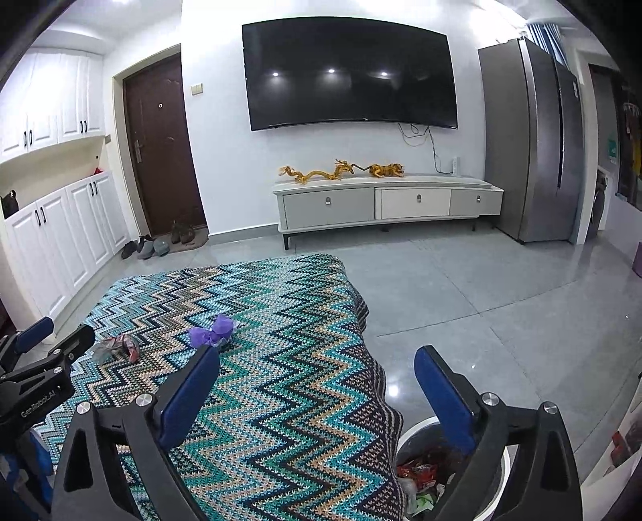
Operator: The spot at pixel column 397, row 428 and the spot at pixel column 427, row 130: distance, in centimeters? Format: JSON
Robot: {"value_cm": 200.9}
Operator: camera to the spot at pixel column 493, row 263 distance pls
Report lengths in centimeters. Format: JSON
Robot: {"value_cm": 130.0}
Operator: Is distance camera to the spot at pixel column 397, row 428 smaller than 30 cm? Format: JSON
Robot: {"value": true}
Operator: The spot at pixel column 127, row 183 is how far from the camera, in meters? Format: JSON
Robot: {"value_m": 1.810}
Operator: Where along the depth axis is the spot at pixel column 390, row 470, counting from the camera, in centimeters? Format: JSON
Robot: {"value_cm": 16.6}
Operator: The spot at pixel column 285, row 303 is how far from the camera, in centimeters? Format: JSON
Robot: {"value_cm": 38.1}
